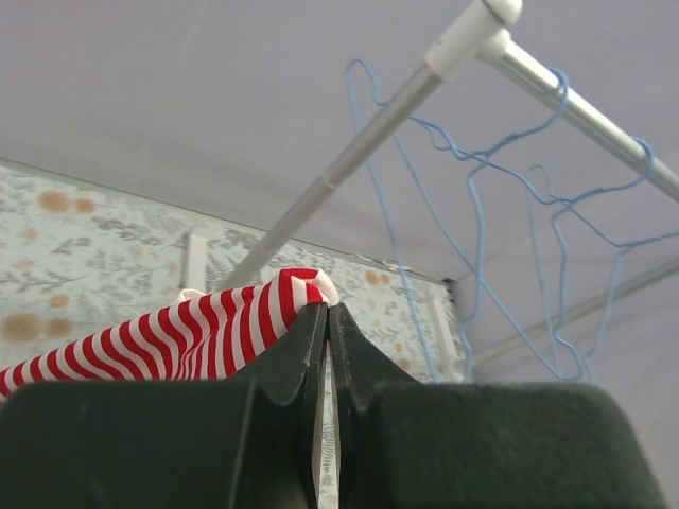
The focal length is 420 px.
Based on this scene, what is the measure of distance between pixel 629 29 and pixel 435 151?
306 millimetres

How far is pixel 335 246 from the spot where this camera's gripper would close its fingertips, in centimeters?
78.4

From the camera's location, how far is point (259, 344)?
0.145 meters

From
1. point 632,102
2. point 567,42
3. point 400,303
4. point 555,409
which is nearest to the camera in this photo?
point 555,409

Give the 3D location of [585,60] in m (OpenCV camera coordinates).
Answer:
(0.364, -0.283, 0.589)

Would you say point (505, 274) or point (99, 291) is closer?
point (99, 291)

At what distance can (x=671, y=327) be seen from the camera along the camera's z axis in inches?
28.19

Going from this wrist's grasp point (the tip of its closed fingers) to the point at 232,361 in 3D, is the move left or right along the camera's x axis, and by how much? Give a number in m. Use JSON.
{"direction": "left", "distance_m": 0.034}

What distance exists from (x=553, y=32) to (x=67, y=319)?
2.463ft

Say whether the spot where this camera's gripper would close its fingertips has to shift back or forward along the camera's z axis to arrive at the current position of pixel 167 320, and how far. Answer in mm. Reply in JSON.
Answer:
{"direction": "forward", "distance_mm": 25}

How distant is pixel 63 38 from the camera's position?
19.54 inches

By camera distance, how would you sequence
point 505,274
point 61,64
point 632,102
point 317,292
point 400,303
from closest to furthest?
point 317,292 < point 61,64 < point 632,102 < point 400,303 < point 505,274

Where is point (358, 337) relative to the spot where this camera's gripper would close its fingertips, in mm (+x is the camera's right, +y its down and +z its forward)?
(8, 2, -45)

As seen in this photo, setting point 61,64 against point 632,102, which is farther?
point 632,102

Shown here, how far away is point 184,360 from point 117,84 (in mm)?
518

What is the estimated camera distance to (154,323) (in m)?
0.177

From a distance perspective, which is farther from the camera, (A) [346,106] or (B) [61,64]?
(A) [346,106]

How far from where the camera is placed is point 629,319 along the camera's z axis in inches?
30.28

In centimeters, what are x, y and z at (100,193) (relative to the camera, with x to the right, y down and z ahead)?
(-37.4, -10.5, 66.9)

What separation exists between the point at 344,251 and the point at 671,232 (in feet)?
2.042

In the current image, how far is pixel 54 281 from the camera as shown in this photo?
1.847 feet

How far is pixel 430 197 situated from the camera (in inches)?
32.79

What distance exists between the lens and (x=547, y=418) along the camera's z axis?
0.032 metres

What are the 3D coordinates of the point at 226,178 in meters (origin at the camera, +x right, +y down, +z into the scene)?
(-0.182, -0.138, 0.721)

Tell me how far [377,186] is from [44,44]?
52.6 cm

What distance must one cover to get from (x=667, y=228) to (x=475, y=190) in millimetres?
347

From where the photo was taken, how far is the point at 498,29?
0.865 ft
